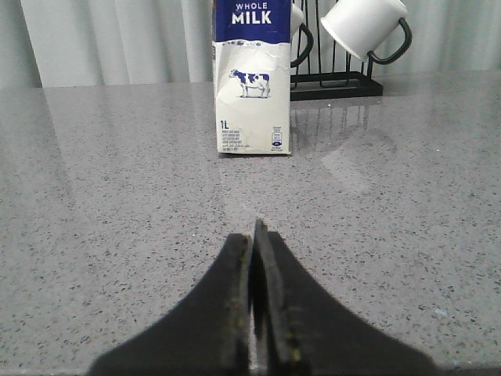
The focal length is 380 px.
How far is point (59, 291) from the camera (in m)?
0.226
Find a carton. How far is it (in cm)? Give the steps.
Location: (251, 30)
Edge pixels: (213, 76), (288, 77)
Apparent size = sqrt((288 - 213)**2 + (77 - 76)**2) = 75 px
True size ~ 7.1 cm
Distance = focal length * true size / apparent size = 380 * 7.1 / 75 = 36.0 cm
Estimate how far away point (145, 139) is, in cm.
46.0
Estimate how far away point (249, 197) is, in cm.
32.0
